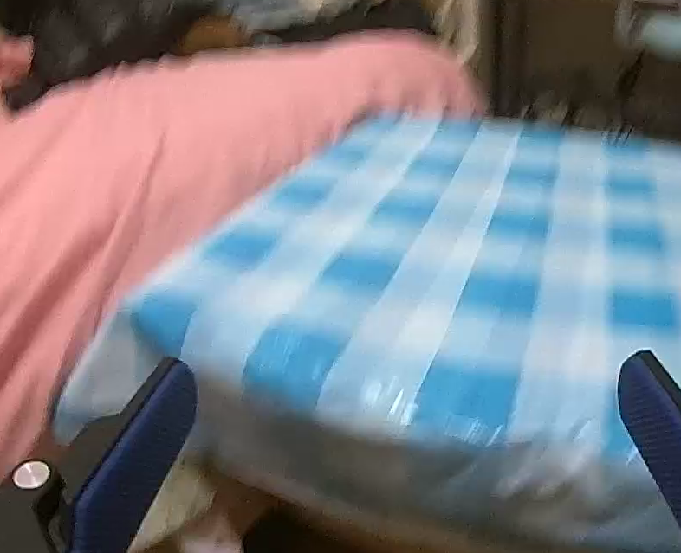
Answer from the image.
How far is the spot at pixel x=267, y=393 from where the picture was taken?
approx. 32.9 cm
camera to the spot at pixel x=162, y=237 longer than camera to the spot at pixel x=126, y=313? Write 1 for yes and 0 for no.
1
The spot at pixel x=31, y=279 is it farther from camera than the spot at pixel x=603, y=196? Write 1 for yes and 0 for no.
0
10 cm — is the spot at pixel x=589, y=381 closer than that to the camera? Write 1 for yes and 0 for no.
0
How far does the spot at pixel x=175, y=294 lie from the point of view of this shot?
approx. 40.6 cm
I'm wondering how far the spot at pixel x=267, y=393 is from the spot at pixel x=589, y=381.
approx. 19.8 cm
